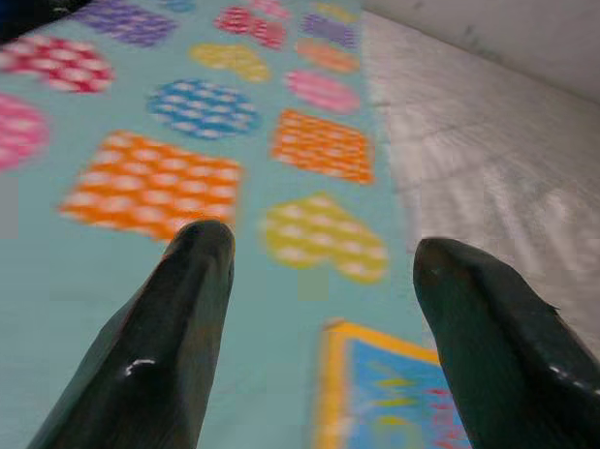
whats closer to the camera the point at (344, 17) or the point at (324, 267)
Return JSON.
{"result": "point at (324, 267)"}
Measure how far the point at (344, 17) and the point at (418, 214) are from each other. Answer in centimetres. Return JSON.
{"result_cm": 75.1}
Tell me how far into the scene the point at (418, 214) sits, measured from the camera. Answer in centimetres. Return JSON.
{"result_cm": 47.8}
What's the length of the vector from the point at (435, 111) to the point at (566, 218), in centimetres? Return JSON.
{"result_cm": 29.9}
